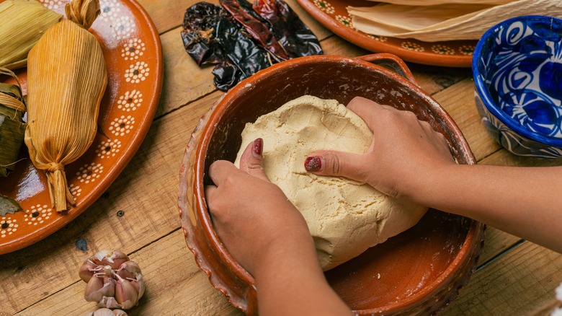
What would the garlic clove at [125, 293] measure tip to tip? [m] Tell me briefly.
Around 0.035 metres long.

